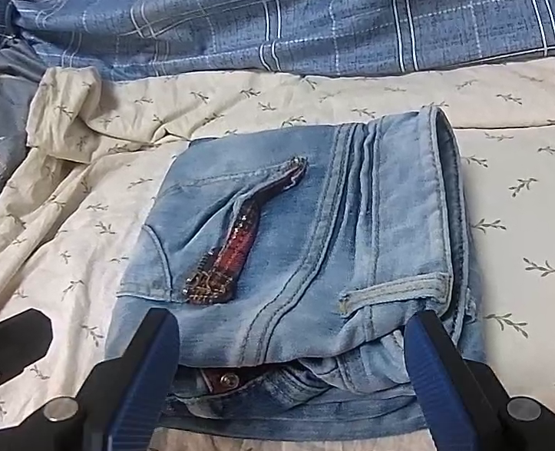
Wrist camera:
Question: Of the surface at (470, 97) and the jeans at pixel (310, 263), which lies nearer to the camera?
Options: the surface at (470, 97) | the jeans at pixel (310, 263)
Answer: the jeans at pixel (310, 263)

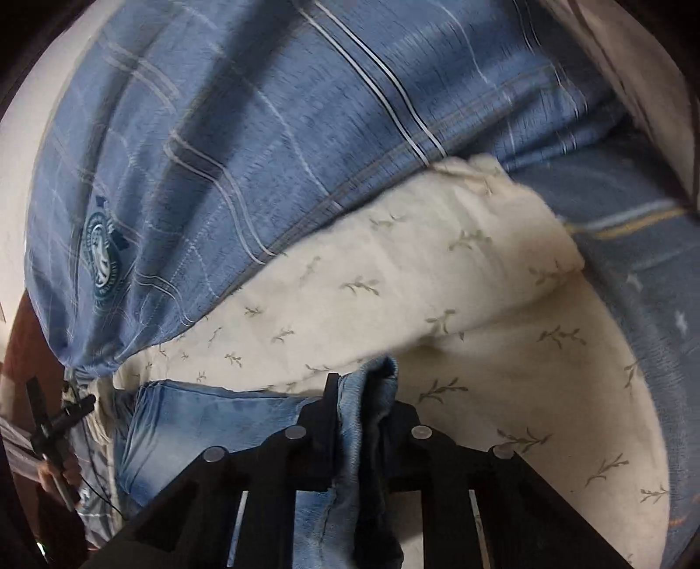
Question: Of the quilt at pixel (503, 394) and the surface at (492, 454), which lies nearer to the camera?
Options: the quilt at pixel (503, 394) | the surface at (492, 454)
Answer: the surface at (492, 454)

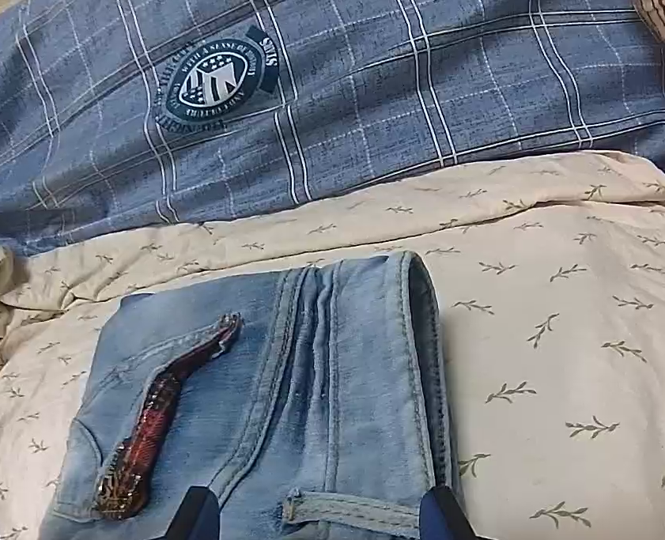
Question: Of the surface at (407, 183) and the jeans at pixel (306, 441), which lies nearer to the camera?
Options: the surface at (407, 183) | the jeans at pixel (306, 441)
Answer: the jeans at pixel (306, 441)

